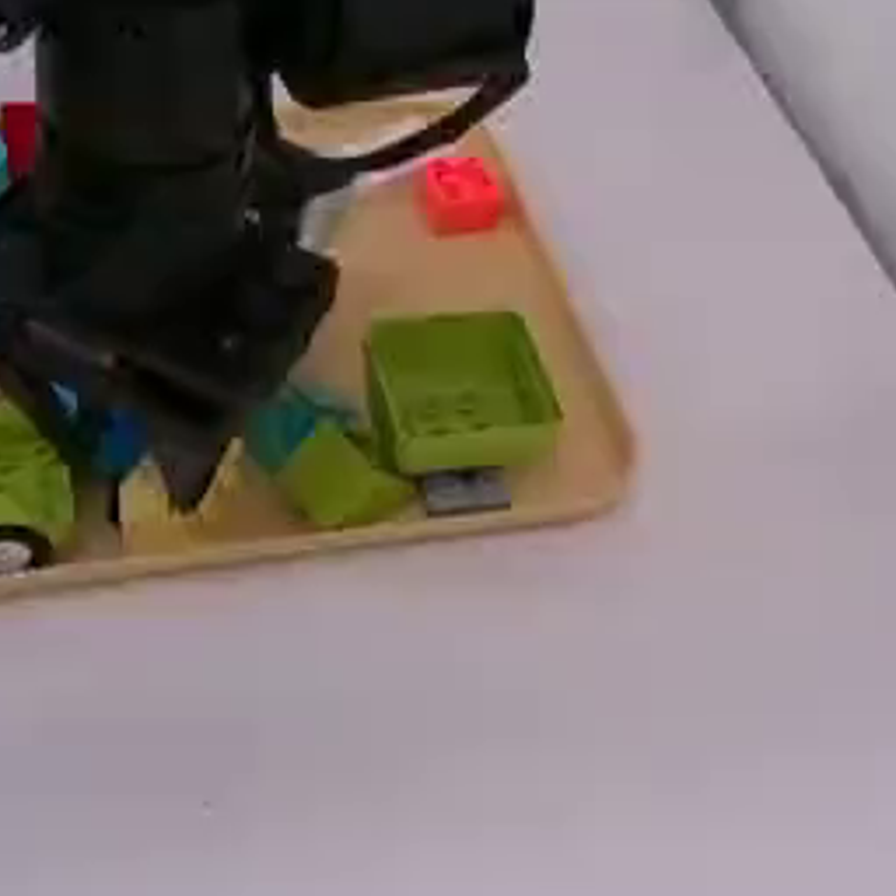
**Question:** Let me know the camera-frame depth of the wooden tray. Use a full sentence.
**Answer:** The distance from the camera to the wooden tray comes out to 24.2 inches.

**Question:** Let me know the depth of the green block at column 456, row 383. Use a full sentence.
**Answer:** The distance from the camera to the green block at column 456, row 383 comes out to 20.5 inches.

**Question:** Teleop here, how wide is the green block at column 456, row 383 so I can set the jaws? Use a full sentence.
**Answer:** The span of the green block at column 456, row 383 from edge to edge is 2.7 inches.

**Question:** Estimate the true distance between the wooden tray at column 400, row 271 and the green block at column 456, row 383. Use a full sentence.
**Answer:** The 3D distance between the wooden tray at column 400, row 271 and the green block at column 456, row 383 comes to 4.4 inches.

